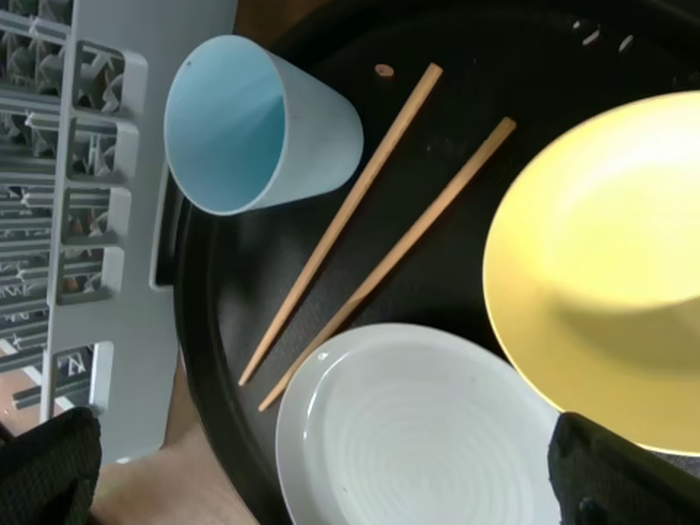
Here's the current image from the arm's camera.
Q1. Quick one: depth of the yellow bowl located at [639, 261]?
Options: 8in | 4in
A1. 8in

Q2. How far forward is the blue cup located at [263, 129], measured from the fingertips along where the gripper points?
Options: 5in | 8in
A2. 8in

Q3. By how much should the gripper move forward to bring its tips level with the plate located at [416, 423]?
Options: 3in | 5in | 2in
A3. 5in

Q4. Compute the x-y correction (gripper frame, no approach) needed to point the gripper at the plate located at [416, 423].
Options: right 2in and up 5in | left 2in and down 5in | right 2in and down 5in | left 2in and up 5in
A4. right 2in and down 5in

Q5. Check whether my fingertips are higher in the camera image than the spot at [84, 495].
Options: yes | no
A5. yes

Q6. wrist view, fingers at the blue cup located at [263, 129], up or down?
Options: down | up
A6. up

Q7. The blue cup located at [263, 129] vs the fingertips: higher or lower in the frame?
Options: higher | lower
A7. higher

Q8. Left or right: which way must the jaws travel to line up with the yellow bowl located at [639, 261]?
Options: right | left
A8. right

